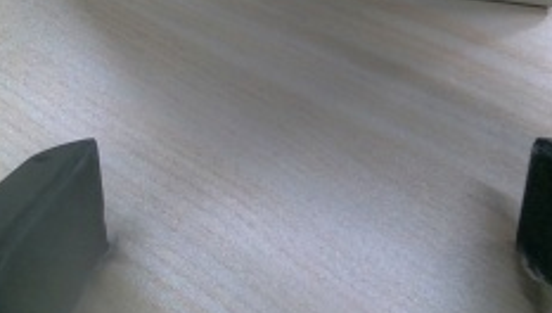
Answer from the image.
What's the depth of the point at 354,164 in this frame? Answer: 0.111 meters
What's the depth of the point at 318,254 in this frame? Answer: 0.103 meters
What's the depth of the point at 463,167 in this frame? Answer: 0.112 meters
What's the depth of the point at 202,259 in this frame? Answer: 0.102 meters
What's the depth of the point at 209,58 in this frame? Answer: 0.123 meters
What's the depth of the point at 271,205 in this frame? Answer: 0.107 meters
